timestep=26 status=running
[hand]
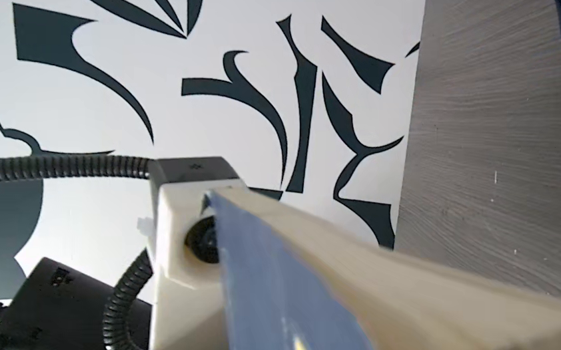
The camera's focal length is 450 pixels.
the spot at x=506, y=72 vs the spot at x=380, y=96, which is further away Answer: The spot at x=380, y=96.
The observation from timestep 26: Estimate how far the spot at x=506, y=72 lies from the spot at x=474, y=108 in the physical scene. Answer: Roughly 6.0 cm.
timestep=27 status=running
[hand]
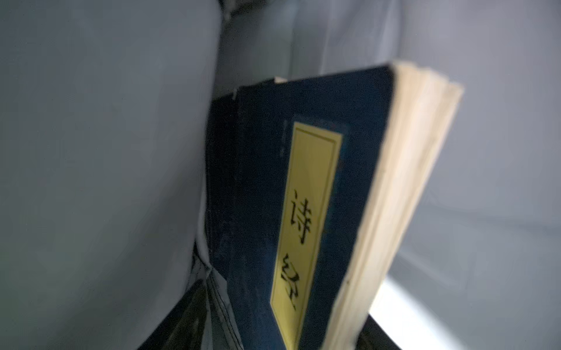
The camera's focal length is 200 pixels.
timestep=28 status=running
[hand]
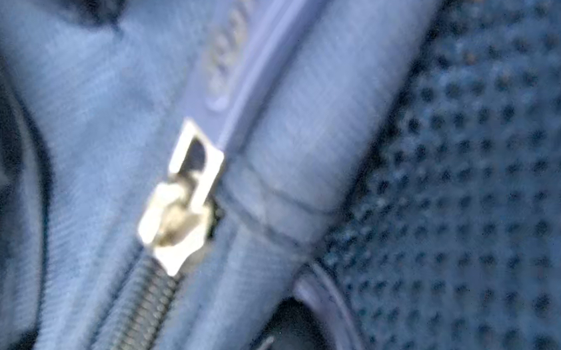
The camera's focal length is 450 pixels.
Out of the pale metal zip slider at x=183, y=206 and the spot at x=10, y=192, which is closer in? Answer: The pale metal zip slider at x=183, y=206.
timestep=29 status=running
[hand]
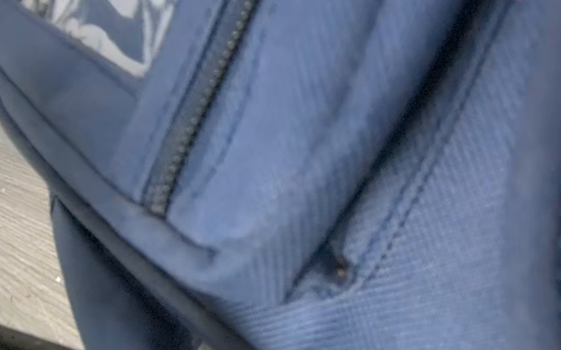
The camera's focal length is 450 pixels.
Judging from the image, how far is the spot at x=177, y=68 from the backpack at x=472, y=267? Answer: Roughly 6.1 cm.
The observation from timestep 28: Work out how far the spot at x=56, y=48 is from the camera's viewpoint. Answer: Roughly 8.1 cm.
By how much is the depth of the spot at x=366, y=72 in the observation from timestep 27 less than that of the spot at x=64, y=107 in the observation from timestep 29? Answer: 8.7 cm.
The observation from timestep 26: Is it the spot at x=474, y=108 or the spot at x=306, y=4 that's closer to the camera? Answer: The spot at x=474, y=108.
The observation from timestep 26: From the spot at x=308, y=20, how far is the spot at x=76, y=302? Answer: Roughly 48.2 cm.
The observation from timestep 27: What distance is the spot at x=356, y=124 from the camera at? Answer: Roughly 5.3 cm.
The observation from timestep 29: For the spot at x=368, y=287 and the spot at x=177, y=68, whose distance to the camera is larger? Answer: The spot at x=177, y=68.
